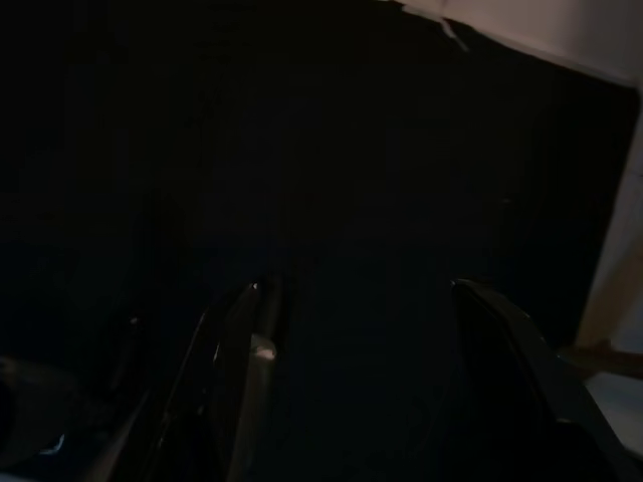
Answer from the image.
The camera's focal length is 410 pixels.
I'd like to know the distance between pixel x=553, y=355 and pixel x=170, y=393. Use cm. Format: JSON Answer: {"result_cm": 6.9}
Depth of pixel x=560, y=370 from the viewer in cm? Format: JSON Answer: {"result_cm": 7.2}
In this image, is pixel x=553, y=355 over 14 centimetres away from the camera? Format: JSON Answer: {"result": false}
